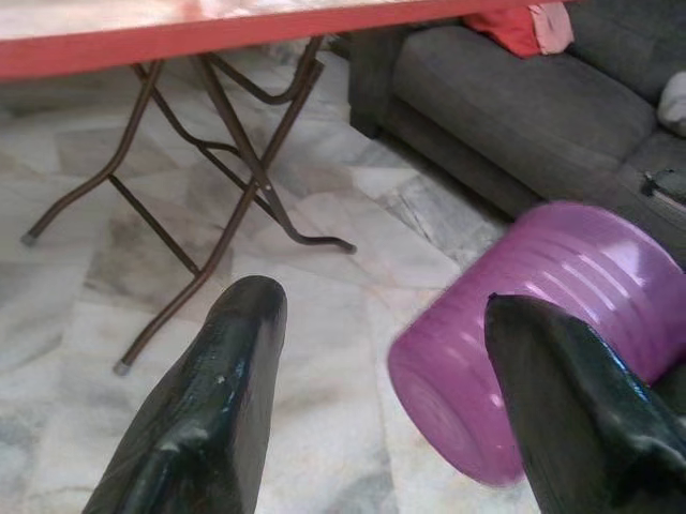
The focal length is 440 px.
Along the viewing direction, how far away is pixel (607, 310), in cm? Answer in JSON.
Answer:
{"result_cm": 12.6}
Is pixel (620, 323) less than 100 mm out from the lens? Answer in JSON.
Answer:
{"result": false}
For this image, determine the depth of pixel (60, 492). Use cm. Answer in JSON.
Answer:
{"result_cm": 69.1}
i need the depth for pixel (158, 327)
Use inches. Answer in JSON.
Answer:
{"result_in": 31.4}
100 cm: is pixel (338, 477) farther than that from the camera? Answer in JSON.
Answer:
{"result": false}
